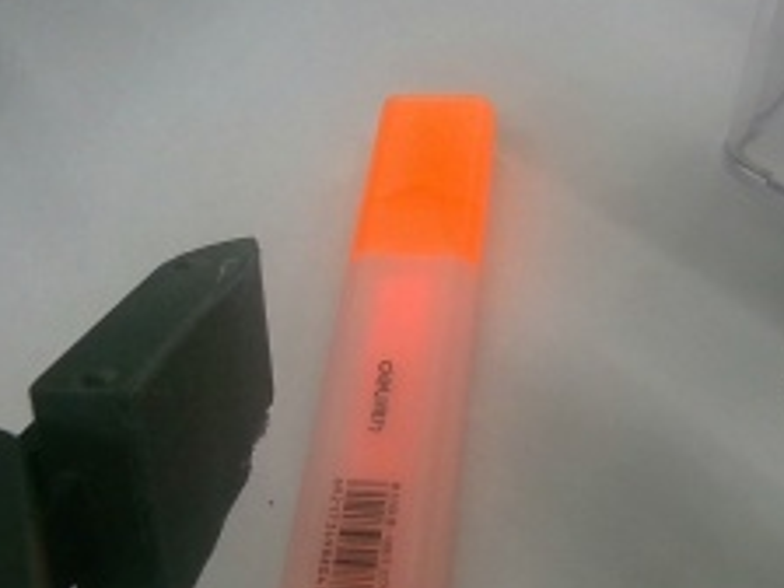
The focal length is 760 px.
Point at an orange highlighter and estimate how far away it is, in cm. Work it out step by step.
Pixel: (400, 414)
Edge pixels: (325, 396), (468, 413)
Span in the image = √((468 − 325)² + (413 − 396)²) = 144 px
Real span ≈ 2.4 cm
Depth = focal length × real span / span in the image = 760 × 2.4 / 144 = 12.7 cm
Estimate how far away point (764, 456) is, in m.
0.129
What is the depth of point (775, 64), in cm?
17.2
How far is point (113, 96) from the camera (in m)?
0.189
